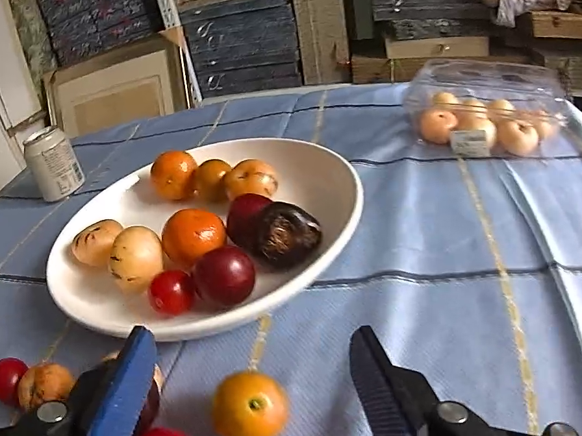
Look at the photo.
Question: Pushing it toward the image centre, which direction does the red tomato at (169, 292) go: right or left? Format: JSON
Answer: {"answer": "right"}

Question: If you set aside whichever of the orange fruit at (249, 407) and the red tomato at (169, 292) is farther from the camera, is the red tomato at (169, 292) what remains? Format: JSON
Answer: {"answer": "no"}

